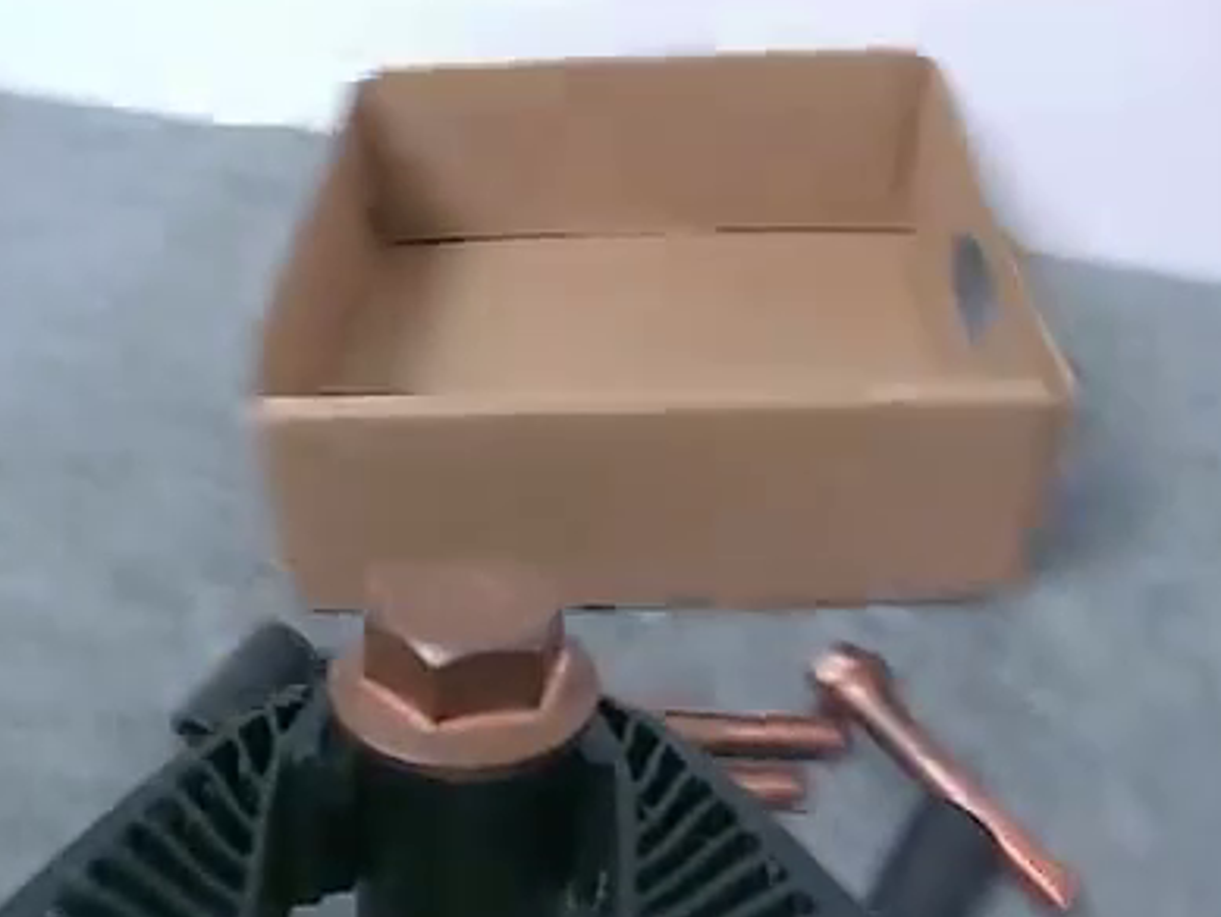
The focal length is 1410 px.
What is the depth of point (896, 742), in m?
0.315
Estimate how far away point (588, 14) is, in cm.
51.1
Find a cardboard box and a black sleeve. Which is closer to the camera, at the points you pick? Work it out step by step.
Cardboard box: pixel (654, 510), depth: about 32.8 cm
Black sleeve: pixel (453, 912), depth: about 12.1 cm
Depths: 12.1 < 32.8
Answer: black sleeve
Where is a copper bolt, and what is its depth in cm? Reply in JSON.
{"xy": [459, 676], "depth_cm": 11.2}
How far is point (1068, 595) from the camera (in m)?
0.347
